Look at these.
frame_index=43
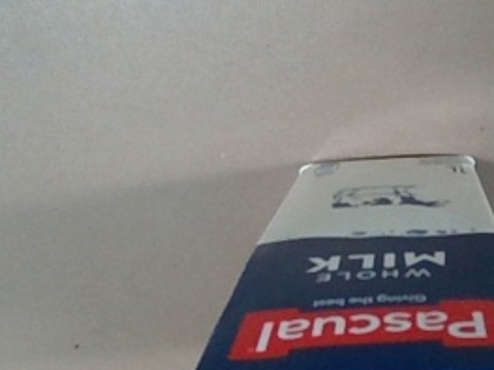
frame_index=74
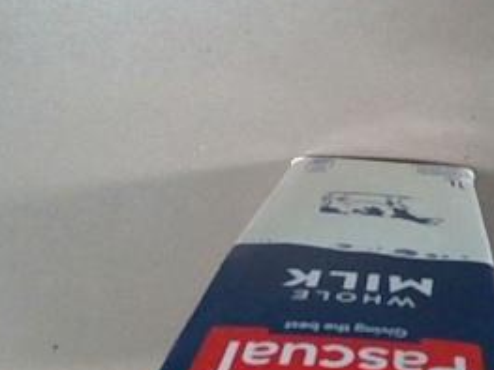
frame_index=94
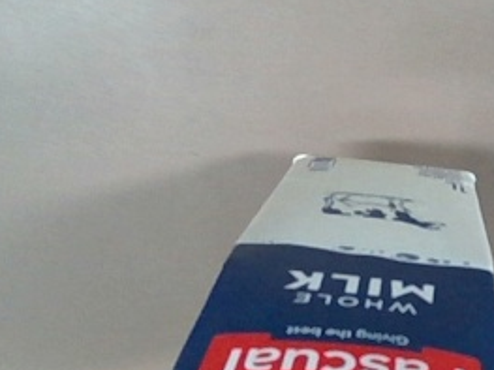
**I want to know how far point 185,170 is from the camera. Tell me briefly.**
Maybe 36.9 cm.

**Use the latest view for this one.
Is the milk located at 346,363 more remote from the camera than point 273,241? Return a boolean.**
false

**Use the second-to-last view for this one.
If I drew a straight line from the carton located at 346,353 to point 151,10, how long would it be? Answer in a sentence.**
It comes to 19.9 cm.

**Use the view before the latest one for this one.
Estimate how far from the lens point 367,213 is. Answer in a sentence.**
Its depth is about 21.3 cm.

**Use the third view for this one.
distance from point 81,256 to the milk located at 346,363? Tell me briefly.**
Around 27.0 cm, point to point.

